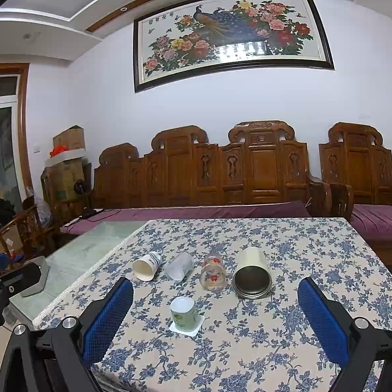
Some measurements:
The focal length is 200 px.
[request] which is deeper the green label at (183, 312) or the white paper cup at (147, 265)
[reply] white paper cup
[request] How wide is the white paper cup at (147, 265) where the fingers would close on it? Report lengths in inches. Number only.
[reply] 2.5
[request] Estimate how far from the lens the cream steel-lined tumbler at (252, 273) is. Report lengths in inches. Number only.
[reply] 18.7
